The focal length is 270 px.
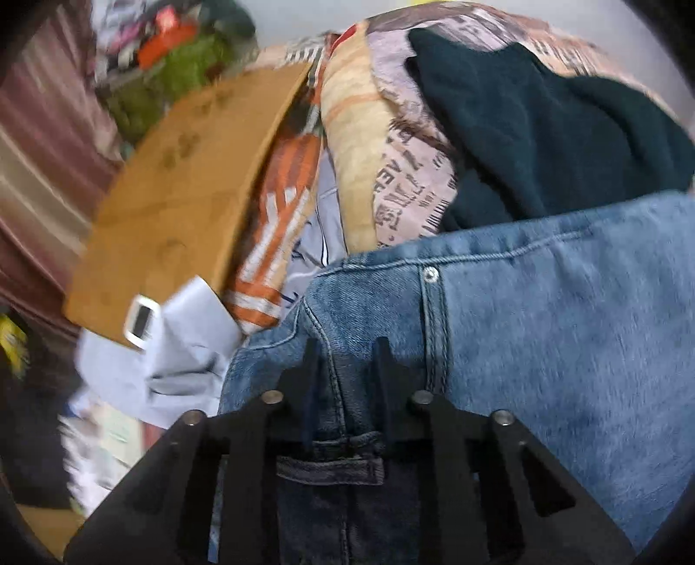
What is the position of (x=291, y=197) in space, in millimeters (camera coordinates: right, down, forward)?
(-57, -83, 254)

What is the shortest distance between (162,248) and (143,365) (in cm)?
13.0

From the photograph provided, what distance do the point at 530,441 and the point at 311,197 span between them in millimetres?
248

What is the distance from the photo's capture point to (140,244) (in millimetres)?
224

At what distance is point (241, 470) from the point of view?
4.7cm

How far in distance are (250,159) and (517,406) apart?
0.29 meters

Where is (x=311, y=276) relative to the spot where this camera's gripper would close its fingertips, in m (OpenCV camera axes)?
(-0.028, -0.038, 0.072)

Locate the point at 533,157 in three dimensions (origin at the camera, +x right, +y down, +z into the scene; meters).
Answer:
(0.122, -0.081, 0.131)

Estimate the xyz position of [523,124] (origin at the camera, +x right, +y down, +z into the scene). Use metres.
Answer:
(0.135, -0.121, 0.146)

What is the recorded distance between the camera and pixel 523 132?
14.3cm

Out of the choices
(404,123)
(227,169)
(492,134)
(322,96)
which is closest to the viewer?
(492,134)

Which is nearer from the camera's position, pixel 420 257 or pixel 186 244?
pixel 420 257

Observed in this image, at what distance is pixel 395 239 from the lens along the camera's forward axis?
0.501ft

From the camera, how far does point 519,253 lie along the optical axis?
107mm

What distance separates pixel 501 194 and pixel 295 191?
0.635 feet

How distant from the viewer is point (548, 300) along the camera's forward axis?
0.313ft

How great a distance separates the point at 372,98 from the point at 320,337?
22.0 centimetres

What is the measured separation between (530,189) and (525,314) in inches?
3.01

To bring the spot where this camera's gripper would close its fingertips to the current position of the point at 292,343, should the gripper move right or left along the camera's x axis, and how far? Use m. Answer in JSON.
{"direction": "left", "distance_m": 0.026}

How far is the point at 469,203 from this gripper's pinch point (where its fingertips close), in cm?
10.5

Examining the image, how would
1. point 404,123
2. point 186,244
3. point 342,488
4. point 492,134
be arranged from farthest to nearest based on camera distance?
1. point 186,244
2. point 404,123
3. point 492,134
4. point 342,488

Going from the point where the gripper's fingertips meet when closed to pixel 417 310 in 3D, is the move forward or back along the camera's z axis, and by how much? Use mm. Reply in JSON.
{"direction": "back", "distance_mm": 19}

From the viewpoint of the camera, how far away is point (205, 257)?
20.0 cm

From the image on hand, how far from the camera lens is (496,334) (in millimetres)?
98

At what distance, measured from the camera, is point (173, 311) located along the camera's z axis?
0.15 m

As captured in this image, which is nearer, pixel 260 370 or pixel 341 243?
pixel 260 370

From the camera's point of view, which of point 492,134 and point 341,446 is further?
point 492,134
